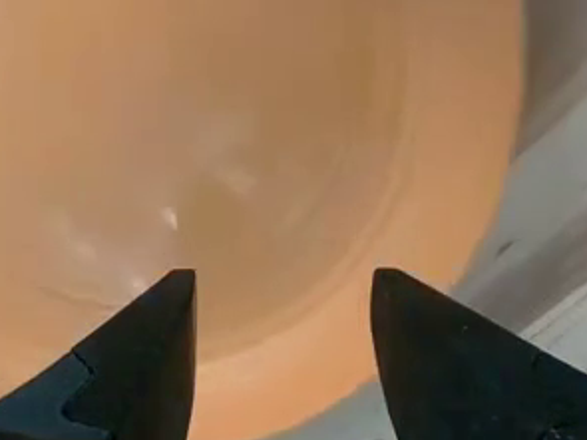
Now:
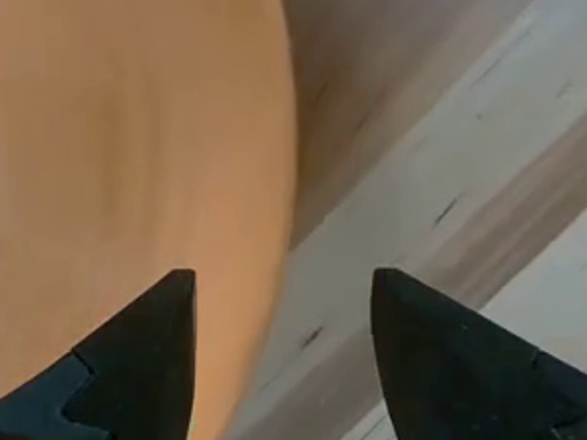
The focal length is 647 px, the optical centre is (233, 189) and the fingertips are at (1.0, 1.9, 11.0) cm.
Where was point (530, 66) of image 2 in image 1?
out of view
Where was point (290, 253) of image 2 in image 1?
[513, 163]
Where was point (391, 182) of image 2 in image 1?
out of view
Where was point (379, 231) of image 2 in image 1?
[580, 155]
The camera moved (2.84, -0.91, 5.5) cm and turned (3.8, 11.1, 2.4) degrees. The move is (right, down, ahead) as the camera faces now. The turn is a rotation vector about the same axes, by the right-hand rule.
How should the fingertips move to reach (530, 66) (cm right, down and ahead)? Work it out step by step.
Match in image 1: out of view, so can't triangulate
Depth by eye: about 14.3 cm
Right of the camera = (x - centre x) * depth / focal length = (530 - 233) * 14.3 / 647 = 6.6 cm
Down from the camera = (y - centre y) * depth / focal length = (66 - 189) * 14.3 / 647 = -2.7 cm
Offset = (right, down, depth) - fingertips = (6.6, -2.7, 14.3) - (1.0, 1.9, 11.0) = (5.6, -4.6, 3.3) cm
Between the fingers? no
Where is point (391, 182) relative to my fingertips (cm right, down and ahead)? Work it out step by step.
Match in image 1: out of view, so can't triangulate
Depth by eye: about 15.0 cm
Right of the camera = (x - centre x) * depth / focal length = (391 - 233) * 15.0 / 647 = 3.7 cm
Down from the camera = (y - centre y) * depth / focal length = (182 - 189) * 15.0 / 647 = -0.2 cm
Offset = (right, down, depth) - fingertips = (3.7, -0.2, 15.0) - (1.0, 1.9, 11.0) = (2.7, -2.1, 4.0) cm
Between the fingers? no
